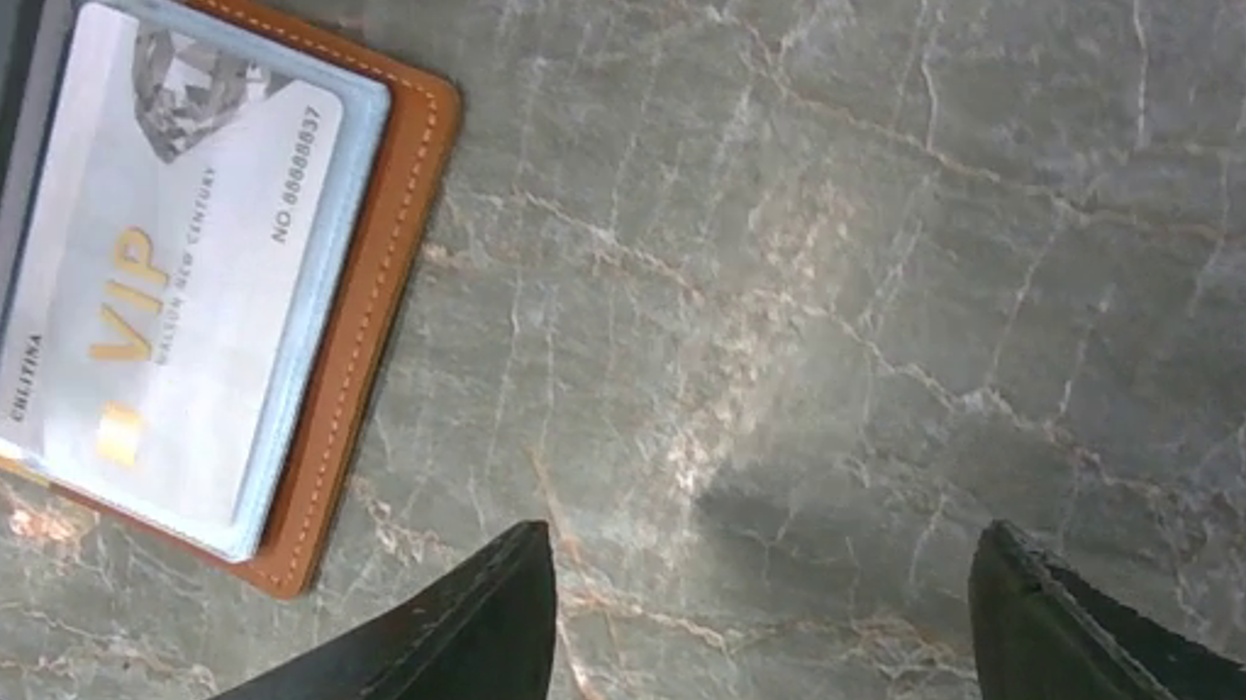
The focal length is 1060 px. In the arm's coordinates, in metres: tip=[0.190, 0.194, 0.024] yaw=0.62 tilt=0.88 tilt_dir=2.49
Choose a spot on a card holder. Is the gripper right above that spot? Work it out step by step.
Card holder: pixel (423, 125)
Spot straight below the gripper: (807, 519)
Error right in the image: about -0.069 m
Error up in the image: about 0.067 m
Image right, in the arm's axes = (cos(yaw), sin(yaw)) = (cos(0.62), sin(0.62)) = (0.814, 0.581)
Image up, in the arm's axes = (-sin(yaw), cos(yaw)) = (-0.581, 0.814)
Move = error right * image right + error up * image up = -0.069 * (0.814, 0.581) + 0.067 * (-0.581, 0.814) = (-0.095, 0.014) m
Target = tip + move = (0.190, 0.194) + (-0.095, 0.014) = (0.095, 0.208) m
Distance to move = sqrt((-0.095)^2 + 0.014^2) = 0.096 m
Lined up (within 0.02 m)? 0.096 >= 0.02, so no
